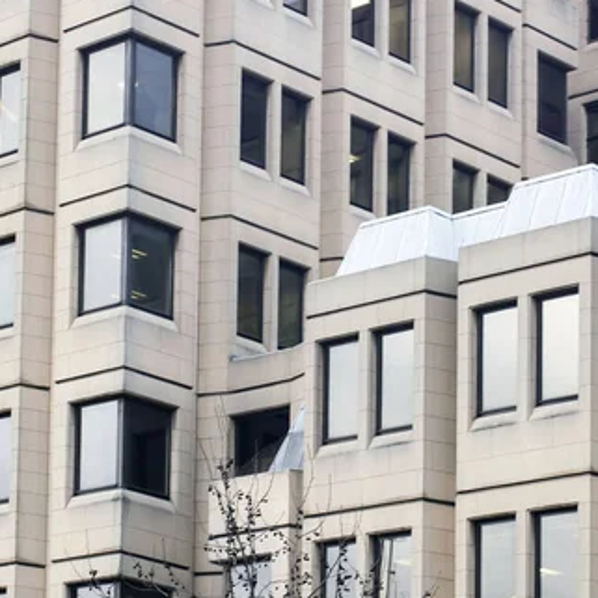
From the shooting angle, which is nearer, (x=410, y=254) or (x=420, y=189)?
(x=410, y=254)

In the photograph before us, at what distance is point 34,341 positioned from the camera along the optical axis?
213 ft

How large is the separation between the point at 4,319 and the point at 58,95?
18.3 ft

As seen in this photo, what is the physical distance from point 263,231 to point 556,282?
14.2 metres

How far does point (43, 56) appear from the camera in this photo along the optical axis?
219ft

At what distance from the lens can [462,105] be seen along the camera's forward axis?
72.9 meters

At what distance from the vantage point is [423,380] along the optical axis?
185 feet

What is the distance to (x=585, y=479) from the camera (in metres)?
52.9

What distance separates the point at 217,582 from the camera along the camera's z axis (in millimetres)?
63303

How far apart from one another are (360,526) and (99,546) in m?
8.06

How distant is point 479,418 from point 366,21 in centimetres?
1848

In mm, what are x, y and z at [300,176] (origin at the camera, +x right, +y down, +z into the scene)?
(47, -3067, 68717)

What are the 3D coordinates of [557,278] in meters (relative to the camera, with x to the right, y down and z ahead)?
(5.09, -0.40, 54.06)

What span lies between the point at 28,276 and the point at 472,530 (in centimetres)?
1503

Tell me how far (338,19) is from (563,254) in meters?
17.8

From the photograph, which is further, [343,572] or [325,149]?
[325,149]

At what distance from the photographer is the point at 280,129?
68.0 m

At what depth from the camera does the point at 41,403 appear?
212 feet

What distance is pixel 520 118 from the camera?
75.4 metres

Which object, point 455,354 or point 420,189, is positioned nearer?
point 455,354

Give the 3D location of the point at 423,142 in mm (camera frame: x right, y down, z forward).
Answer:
(3268, -4095, 72076)
